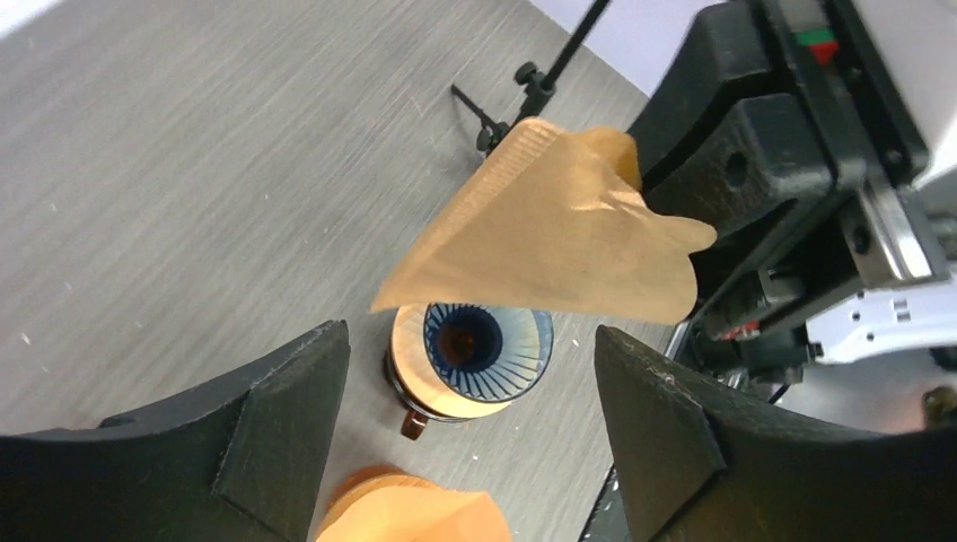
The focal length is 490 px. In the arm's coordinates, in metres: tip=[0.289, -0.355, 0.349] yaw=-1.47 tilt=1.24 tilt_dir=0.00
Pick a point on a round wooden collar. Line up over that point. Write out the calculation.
Round wooden collar: at (423, 388)
Spot straight below the gripper: (378, 412)
Gap right in the picture ≈ 0.025 m
Gap up in the picture ≈ 0.011 m
Picture right, in the arm's axes = (cos(yaw), sin(yaw)) = (cos(-1.47), sin(-1.47)) = (0.101, -0.995)
Picture up, in the arm's axes = (-sin(yaw), cos(yaw)) = (0.995, 0.101)
Move = gap right * picture right + gap up * picture up = 0.025 * (0.101, -0.995) + 0.011 * (0.995, 0.101) = (0.013, -0.024) m
New position = tip + move = (0.289, -0.355) + (0.013, -0.024) = (0.302, -0.379) m
Length of the move = sqrt(0.013^2 + (-0.024)^2) = 0.027 m
Lined up already (within 0.02 m)? 0.027 >= 0.02, so no
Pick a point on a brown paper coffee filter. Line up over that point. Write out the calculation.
Brown paper coffee filter: at (546, 239)
Spot straight below the gripper: (378, 412)
Gap right in the picture ≈ 0.010 m
Gap up in the picture ≈ 0.015 m
Picture right, in the arm's axes = (cos(yaw), sin(yaw)) = (cos(-1.47), sin(-1.47)) = (0.101, -0.995)
Picture up, in the arm's axes = (-sin(yaw), cos(yaw)) = (0.995, 0.101)
Move = gap right * picture right + gap up * picture up = 0.010 * (0.101, -0.995) + 0.015 * (0.995, 0.101) = (0.016, -0.008) m
New position = tip + move = (0.289, -0.355) + (0.016, -0.008) = (0.305, -0.363) m
Length of the move = sqrt(0.016^2 + (-0.008)^2) = 0.018 m
Lined up already (within 0.02 m)? 0.018 < 0.02, so yes
